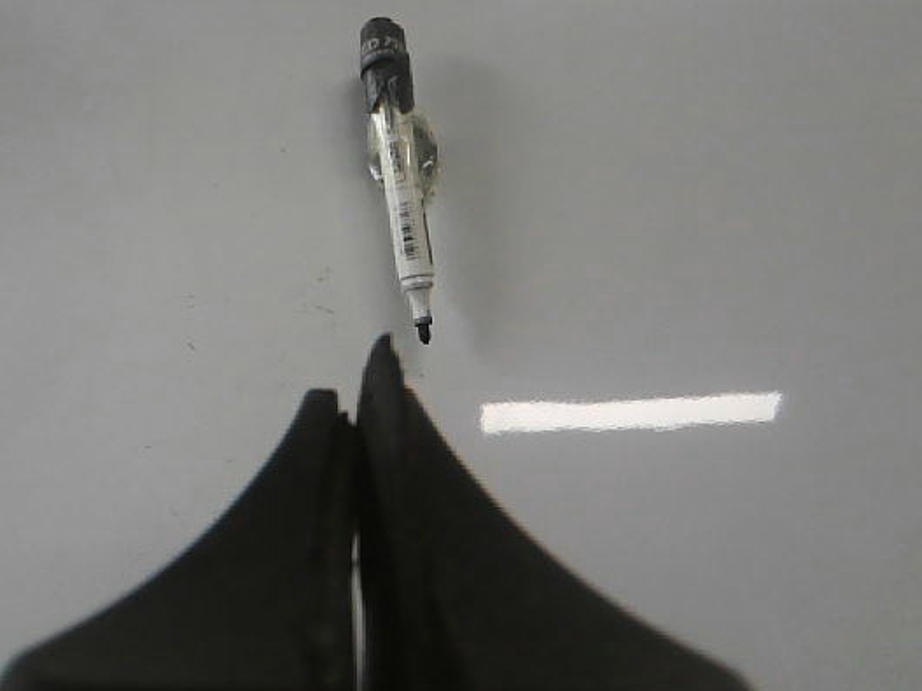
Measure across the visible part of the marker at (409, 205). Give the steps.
Physical span ≈ 13.6 cm
Edge pixels: (383, 18), (429, 342)
Apparent span = √((429 − 383)² + (342 − 18)²) = 327 px
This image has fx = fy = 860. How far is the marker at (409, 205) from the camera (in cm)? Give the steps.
Distance from the camera = focal length × physical span / apparent span = 860 × 13.6 / 327 = 35.8 cm
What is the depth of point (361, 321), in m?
0.355
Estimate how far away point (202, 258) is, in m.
0.368
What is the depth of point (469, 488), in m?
0.087
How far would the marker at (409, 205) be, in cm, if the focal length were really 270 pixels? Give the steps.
Distance from the camera = focal length × physical span / apparent span = 270 × 13.6 / 327 = 11.2 cm
